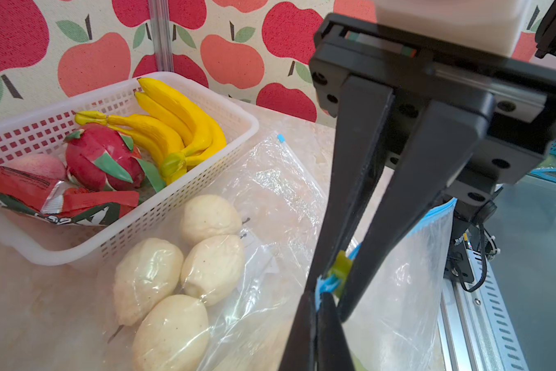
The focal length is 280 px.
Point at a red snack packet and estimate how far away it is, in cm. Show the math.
Pixel: (41, 197)
Opposite edges: (40, 218), (48, 178)
Size in pixels = √((48 - 40)² + (218 - 178)²) = 41 px
Actual size ≈ 4.5 cm
Depth = focal length · actual size / size in pixels = 280 · 4.5 / 41 = 30.7 cm
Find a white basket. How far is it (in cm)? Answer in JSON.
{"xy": [82, 247], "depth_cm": 28.7}
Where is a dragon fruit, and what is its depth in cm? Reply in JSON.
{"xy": [101, 160], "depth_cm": 40.0}
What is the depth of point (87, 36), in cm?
56.4
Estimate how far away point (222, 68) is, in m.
0.80
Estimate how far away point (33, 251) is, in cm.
27.4
